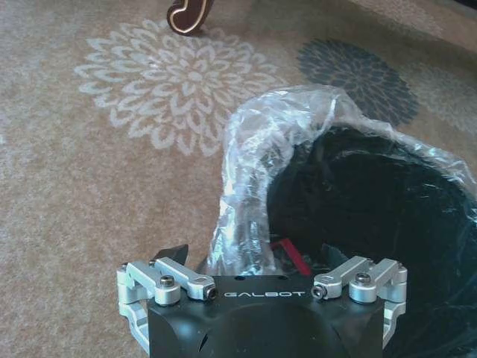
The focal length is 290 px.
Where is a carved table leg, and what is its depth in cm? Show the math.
Location: (186, 13)
Endpoints: (166, 18), (206, 18)
Size in pixels = 206 - 166 = 40 px
Actual size ≈ 9.6 cm
Depth = focal length · actual size / size in pixels = 290 · 9.6 / 40 = 69.6 cm
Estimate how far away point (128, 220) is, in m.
0.426
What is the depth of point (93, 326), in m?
0.344
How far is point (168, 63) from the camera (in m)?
0.642
